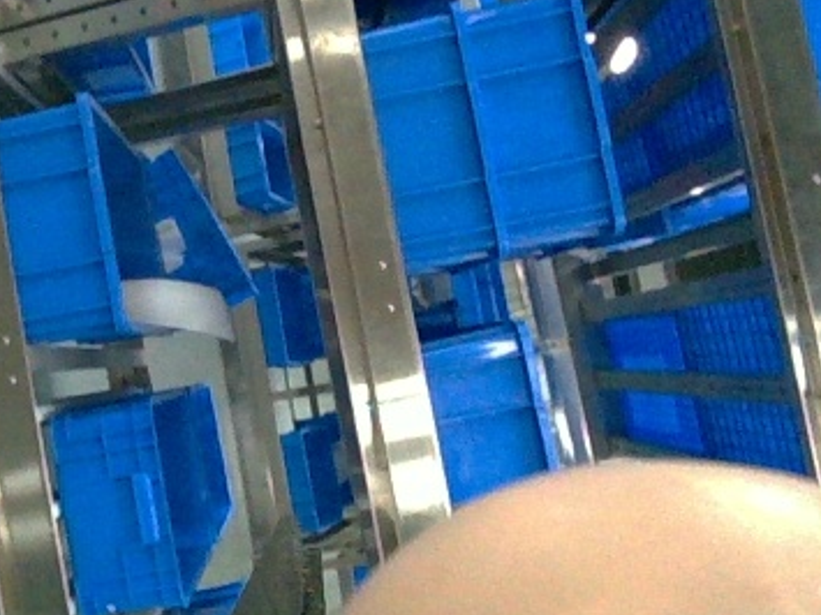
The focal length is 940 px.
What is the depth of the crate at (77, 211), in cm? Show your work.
True size ~ 33.7 cm
Edges: (60, 106), (100, 341)
Size in the image = sqrt((100 - 60)**2 + (341 - 106)**2) = 238 px
Depth = focal length * true size / size in the image = 940 * 33.7 / 238 = 133.1 cm
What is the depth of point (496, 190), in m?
1.25
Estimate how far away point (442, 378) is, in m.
1.25
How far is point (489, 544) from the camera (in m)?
0.07
